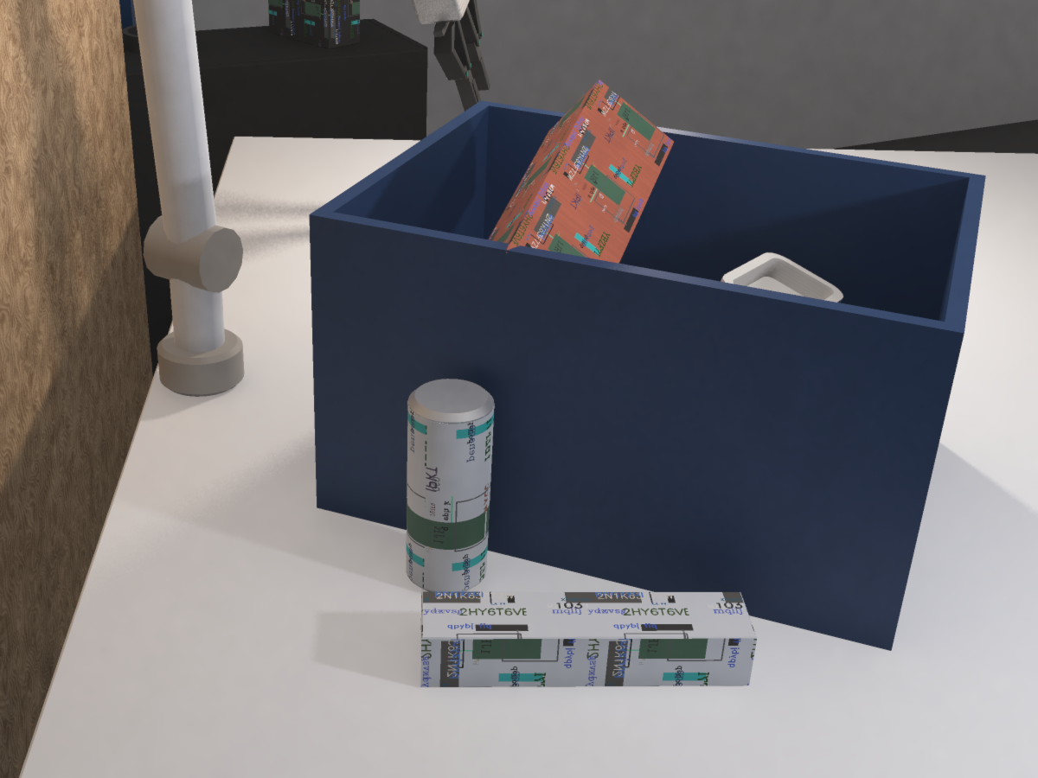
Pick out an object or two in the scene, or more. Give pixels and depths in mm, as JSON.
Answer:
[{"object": "box", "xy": [585, 639], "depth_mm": 762}]

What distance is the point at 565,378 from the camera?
2.688 ft

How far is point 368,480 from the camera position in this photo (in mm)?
907

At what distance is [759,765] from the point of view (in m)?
0.73

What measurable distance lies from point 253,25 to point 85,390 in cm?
211.8

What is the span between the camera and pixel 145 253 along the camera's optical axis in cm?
103.3

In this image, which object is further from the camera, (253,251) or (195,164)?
(253,251)

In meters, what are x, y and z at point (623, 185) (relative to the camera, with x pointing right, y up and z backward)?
(0.069, 0.136, -0.879)

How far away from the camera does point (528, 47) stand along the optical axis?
3746mm

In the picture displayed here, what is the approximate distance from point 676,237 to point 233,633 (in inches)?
18.96

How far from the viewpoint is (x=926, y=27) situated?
14.695ft

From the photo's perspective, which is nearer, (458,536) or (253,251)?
(458,536)

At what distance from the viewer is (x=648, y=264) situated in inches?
42.65

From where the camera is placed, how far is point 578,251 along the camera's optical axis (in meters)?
0.83

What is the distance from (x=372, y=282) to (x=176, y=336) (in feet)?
0.96

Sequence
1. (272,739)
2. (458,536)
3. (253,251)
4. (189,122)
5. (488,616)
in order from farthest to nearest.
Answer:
(253,251) > (189,122) > (458,536) > (488,616) > (272,739)

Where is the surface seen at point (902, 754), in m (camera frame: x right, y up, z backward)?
(0.216, -0.206, -0.742)

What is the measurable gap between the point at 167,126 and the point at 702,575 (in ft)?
1.66
